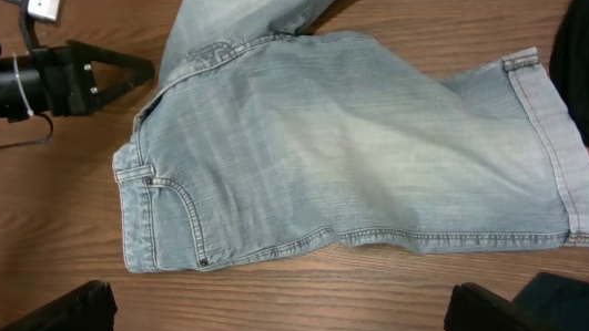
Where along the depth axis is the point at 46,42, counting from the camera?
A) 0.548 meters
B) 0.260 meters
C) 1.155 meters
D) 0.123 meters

A

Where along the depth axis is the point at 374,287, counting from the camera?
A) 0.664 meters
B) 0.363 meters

B

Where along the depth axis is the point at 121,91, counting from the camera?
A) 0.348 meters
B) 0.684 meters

A

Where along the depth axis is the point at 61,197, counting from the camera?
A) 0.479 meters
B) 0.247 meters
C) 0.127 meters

A

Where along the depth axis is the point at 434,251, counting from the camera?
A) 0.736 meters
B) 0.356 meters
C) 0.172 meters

B

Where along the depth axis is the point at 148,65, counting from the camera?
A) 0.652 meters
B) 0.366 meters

B

